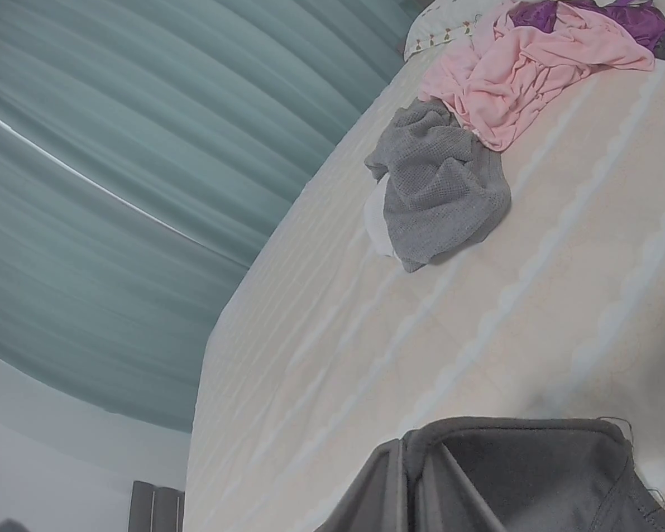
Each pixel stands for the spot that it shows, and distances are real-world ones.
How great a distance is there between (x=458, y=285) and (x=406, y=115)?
7.67 inches

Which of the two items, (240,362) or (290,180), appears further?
(290,180)

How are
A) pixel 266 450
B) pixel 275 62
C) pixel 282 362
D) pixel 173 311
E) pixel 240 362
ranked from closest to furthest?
pixel 266 450 < pixel 282 362 < pixel 240 362 < pixel 275 62 < pixel 173 311

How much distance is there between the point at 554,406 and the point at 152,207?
65.27 inches

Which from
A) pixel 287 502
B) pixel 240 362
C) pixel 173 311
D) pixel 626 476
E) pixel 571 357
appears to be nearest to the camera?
pixel 626 476

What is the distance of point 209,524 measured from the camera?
482 millimetres

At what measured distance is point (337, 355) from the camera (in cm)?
36.1

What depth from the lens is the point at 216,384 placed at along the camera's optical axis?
2.862 ft

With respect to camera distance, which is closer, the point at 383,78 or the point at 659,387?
the point at 659,387

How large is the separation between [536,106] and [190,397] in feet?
8.06

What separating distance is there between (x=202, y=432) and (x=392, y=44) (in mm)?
1773

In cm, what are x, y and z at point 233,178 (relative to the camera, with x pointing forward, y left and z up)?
(138.9, 48.5, 41.8)

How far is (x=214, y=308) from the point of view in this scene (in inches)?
66.97

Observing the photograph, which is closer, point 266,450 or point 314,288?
point 266,450

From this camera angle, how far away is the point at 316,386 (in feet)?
1.20

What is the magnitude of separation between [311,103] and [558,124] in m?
1.27

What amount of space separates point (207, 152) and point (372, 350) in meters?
1.34

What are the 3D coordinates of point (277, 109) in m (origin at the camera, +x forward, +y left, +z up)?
(1.283, 0.277, 0.716)

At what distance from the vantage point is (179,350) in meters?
1.79

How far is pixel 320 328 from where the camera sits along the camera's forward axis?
433 mm

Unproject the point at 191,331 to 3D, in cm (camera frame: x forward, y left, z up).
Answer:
(174.9, 88.8, -38.7)

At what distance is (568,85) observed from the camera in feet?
0.79

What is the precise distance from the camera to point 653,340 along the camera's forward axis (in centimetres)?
9.5
